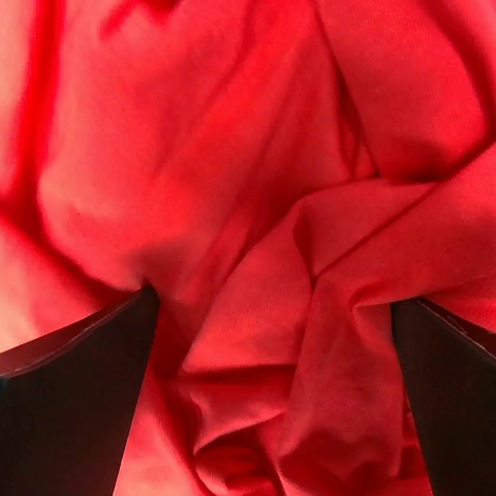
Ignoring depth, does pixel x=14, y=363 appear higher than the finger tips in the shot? Nope.
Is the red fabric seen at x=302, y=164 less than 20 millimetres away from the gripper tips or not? Nope.
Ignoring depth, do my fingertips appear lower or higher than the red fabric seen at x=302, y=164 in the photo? Lower.
